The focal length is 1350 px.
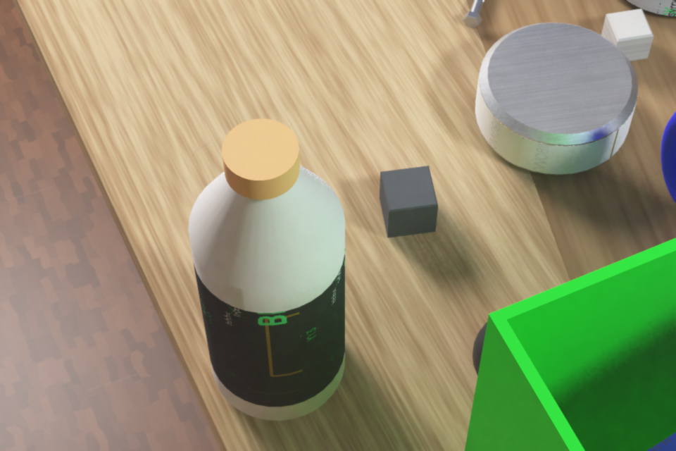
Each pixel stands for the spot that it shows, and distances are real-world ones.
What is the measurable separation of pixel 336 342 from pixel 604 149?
0.639ft

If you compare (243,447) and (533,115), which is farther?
(533,115)

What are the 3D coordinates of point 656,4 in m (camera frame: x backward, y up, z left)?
(-0.784, 0.128, -0.184)

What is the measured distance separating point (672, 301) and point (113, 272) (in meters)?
1.284

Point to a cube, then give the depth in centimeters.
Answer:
(408,201), 69.1 centimeters

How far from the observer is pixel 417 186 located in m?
0.697

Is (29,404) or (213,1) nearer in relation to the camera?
(213,1)

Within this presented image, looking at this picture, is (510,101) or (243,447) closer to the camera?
(243,447)

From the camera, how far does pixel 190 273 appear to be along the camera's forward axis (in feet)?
2.291

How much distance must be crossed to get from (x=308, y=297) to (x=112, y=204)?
0.648ft

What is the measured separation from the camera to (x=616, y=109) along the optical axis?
0.712 meters

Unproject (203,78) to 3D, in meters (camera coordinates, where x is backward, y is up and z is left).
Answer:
(-0.770, 0.084, 0.076)

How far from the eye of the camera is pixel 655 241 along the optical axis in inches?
27.86

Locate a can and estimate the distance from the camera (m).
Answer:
[555, 98], 0.716 m

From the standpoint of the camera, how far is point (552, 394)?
1.636ft

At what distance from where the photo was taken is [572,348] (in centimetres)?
47.2

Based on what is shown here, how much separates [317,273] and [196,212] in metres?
0.058

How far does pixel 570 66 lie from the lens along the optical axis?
72.8cm

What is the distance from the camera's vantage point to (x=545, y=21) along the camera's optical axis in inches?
31.21
